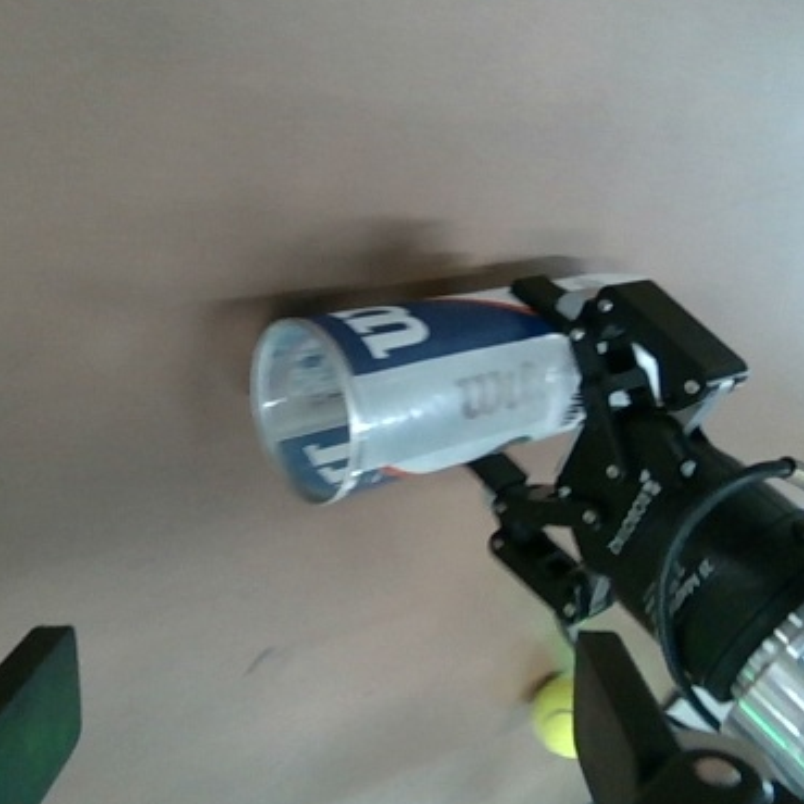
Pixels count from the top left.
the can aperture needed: 6 centimeters
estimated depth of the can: 29 centimeters
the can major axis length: 13 centimeters
